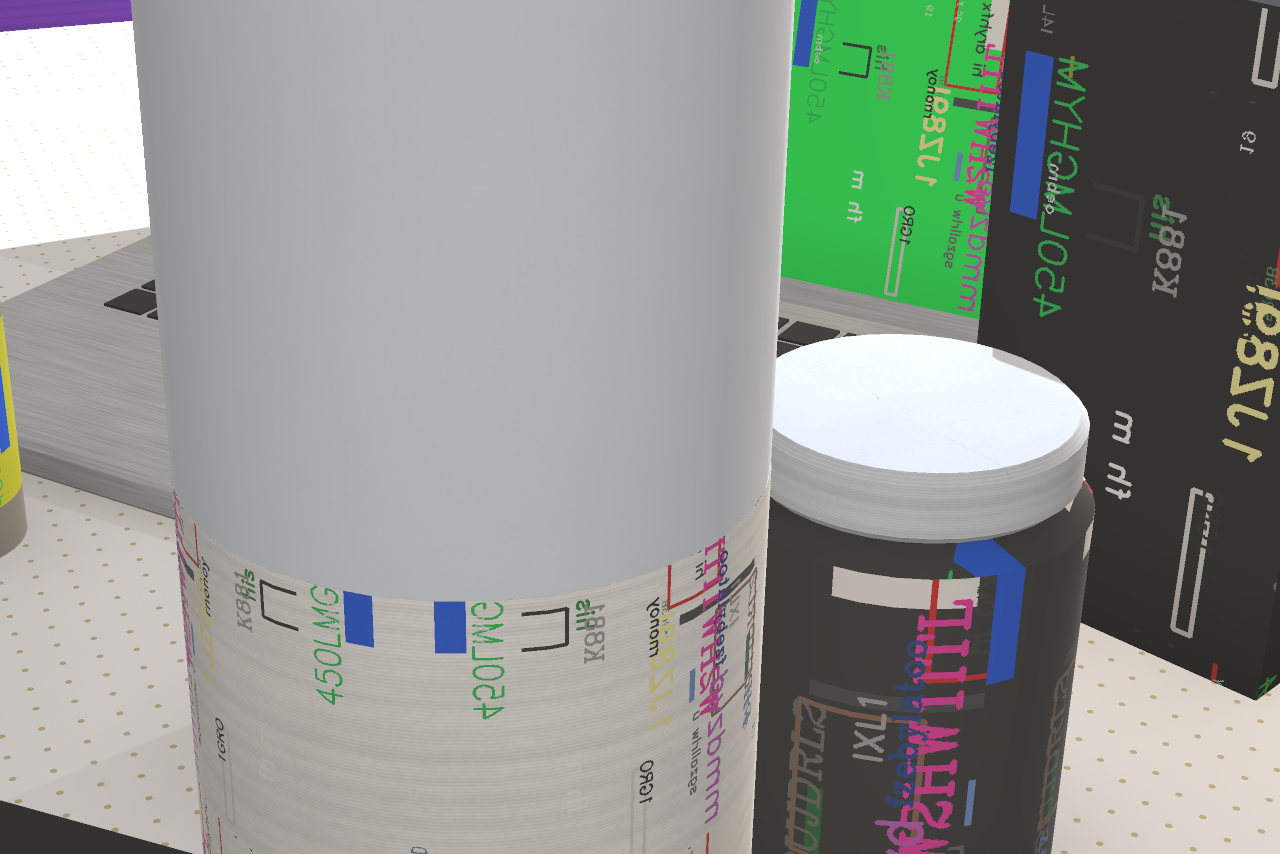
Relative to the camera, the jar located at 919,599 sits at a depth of 15.9 inches.
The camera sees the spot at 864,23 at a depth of 28.0 inches.
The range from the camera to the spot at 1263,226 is 19.7 inches.
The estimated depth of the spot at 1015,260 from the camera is 21.8 inches.
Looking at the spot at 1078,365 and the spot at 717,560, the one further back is the spot at 1078,365.
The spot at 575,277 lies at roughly 10.3 inches from the camera.
